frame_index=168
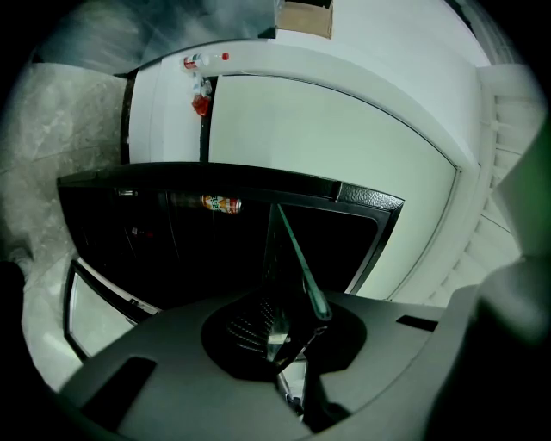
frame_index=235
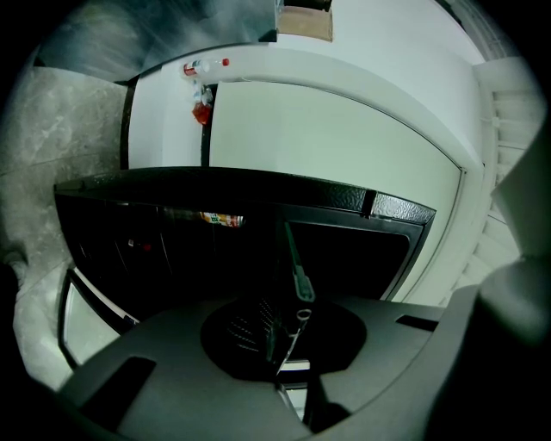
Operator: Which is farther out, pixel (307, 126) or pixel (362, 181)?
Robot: pixel (362, 181)
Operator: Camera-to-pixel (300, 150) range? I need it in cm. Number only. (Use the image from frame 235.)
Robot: 54.4
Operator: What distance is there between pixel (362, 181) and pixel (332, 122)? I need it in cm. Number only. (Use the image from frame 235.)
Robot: 32.4
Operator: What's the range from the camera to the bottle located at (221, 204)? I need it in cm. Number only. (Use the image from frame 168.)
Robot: 32.8
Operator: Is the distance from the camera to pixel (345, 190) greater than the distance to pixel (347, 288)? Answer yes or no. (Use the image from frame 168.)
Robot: No.
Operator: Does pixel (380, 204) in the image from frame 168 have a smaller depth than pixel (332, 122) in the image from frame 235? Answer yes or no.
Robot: Yes.
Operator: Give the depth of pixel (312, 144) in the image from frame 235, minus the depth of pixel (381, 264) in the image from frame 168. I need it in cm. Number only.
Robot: -39.5
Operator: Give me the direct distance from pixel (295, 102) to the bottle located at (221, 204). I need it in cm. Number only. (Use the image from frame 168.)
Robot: 57.5
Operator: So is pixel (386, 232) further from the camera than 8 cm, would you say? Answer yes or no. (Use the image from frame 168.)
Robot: Yes.
